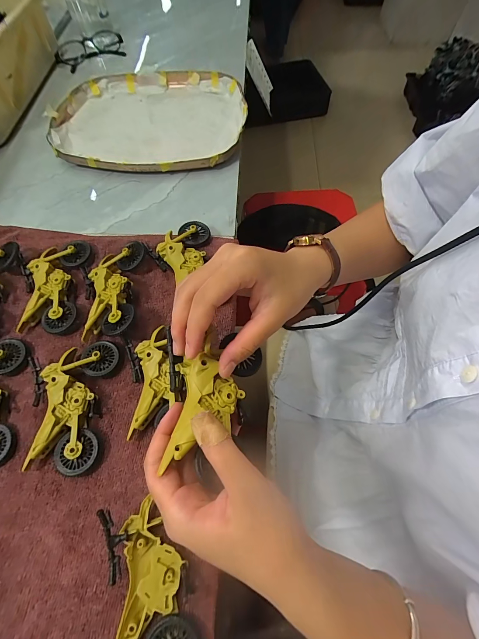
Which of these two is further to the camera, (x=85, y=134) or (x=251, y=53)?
(x=251, y=53)

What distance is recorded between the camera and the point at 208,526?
0.544ft

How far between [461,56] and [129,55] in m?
1.93

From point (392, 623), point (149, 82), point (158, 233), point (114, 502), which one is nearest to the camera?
point (392, 623)

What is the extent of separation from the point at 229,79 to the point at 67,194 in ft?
1.07

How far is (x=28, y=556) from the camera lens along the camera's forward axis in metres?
0.23

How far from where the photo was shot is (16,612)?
0.708ft

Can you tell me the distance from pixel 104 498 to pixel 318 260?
0.865ft

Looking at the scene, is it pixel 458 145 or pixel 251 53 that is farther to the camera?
pixel 251 53

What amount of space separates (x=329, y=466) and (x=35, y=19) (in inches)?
31.82

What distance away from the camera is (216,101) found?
0.51 m

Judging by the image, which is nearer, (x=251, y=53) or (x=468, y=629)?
(x=468, y=629)

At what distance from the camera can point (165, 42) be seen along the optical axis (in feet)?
2.15

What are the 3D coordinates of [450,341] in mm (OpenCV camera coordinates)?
(145, 15, 207)

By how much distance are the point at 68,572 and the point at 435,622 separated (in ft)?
0.83

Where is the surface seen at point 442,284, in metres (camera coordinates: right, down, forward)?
(0.150, -0.026, 0.223)

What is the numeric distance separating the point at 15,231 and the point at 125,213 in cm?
13.8

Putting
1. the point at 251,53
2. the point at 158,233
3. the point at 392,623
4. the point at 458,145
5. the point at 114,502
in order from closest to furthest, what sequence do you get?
the point at 392,623
the point at 458,145
the point at 114,502
the point at 158,233
the point at 251,53

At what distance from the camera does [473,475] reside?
176mm

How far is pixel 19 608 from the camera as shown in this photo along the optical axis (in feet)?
0.71

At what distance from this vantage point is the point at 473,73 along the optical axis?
158.3cm

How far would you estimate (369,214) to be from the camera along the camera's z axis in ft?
1.08

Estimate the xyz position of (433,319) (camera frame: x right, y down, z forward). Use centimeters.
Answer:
(14.5, 0.0, 22.5)
